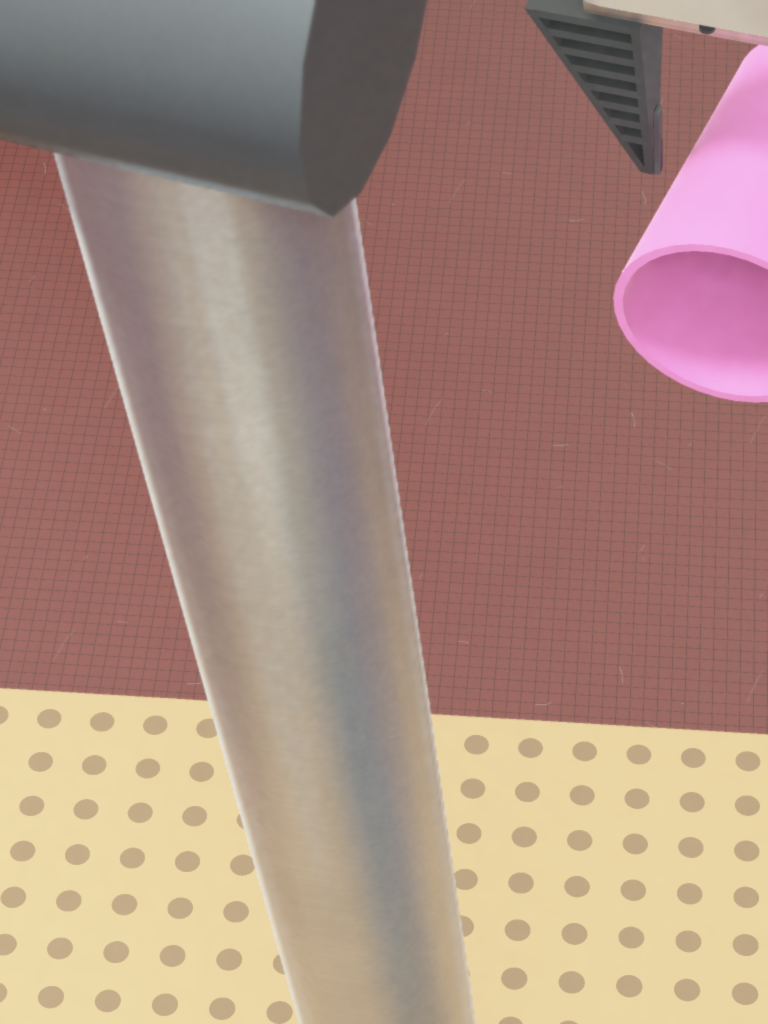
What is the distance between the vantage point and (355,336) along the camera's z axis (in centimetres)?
44.9

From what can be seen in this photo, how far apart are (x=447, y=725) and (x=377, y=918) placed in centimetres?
68.0

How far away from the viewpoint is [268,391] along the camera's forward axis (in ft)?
1.45

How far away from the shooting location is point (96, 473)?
8.056 ft

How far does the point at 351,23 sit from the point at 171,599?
2001mm

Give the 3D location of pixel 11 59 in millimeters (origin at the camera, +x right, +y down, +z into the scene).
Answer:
(-46, -56, 375)

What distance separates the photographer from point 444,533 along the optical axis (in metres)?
2.41

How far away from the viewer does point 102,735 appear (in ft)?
4.22

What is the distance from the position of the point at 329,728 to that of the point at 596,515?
189.2 centimetres

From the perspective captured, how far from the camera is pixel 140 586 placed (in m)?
2.38

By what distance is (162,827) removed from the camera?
4.114 feet

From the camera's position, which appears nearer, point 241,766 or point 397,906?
point 241,766

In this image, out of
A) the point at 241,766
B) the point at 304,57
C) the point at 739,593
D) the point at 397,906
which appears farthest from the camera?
the point at 739,593

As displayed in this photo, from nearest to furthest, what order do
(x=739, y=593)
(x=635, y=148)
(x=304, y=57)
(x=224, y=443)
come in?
(x=304, y=57), (x=224, y=443), (x=635, y=148), (x=739, y=593)

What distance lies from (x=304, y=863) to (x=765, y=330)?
1.453 feet

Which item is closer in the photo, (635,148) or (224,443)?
(224,443)

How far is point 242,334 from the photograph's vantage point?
0.43 meters

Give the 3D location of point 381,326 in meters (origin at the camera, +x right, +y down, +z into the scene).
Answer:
(-0.002, -0.156, 2.559)

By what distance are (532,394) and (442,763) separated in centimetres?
125.2

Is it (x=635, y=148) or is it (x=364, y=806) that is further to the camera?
(x=635, y=148)

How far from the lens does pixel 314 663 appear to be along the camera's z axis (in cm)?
51.3

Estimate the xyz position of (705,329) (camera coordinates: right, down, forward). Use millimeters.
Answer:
(104, -59, 986)

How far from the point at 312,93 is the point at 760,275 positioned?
25.34 inches
